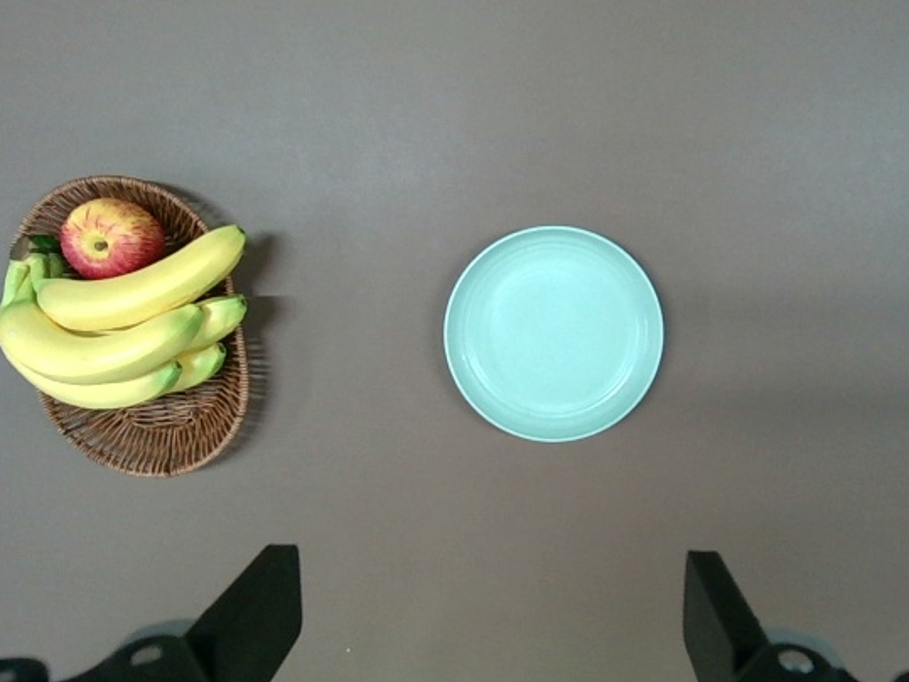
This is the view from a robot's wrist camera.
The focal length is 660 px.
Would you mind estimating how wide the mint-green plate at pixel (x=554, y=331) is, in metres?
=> 0.200 m.
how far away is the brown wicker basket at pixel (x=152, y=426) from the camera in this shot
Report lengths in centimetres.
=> 63.5 cm.
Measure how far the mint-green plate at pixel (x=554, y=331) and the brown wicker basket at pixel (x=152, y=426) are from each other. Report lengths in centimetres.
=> 40.3 cm.
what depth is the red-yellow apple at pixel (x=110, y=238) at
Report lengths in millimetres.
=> 541 mm.
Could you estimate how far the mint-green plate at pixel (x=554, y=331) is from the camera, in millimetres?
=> 615 mm.
